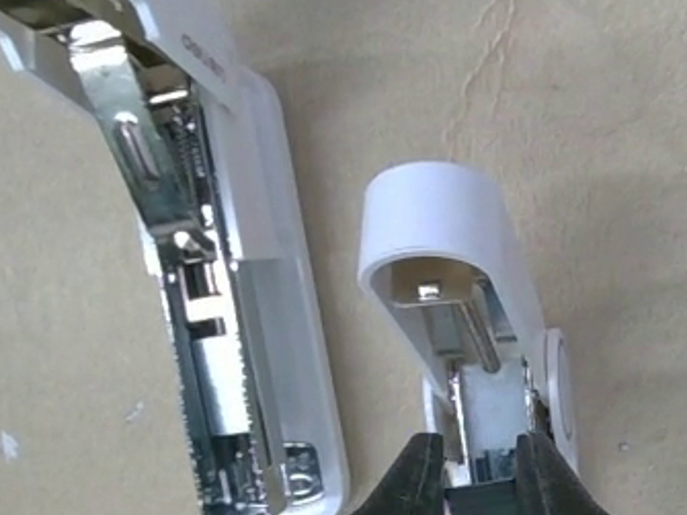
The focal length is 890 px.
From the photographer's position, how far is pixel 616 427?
186 mm

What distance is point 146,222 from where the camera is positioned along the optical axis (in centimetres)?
18.2

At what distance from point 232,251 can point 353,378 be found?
1.71 inches

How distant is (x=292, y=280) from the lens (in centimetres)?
19.8

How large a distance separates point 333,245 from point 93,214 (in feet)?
0.196

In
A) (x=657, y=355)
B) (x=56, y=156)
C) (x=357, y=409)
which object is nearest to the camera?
(x=657, y=355)

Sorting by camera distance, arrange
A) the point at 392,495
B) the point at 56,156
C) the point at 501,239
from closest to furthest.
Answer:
1. the point at 392,495
2. the point at 501,239
3. the point at 56,156

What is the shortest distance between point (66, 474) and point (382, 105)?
0.120 m

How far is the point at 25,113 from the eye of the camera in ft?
0.754

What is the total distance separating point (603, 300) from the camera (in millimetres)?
186

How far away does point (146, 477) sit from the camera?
0.224m

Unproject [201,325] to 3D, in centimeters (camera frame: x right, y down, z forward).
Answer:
(-2.8, 1.4, 18.7)

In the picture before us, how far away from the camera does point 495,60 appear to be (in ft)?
0.633

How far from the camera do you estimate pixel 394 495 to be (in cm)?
11.0

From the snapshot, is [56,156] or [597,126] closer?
[597,126]

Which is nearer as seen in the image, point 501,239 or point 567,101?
point 501,239

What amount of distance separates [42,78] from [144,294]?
6.3 centimetres

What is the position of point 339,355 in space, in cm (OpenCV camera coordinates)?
(0.0, 2.3, 20.7)

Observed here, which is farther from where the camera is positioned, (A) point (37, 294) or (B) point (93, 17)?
(A) point (37, 294)

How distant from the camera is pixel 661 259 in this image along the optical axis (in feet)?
0.598

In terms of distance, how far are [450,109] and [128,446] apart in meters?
0.112

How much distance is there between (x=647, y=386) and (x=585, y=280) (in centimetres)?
2.7

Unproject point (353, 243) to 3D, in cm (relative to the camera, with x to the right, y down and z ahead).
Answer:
(0.3, -0.3, 20.4)
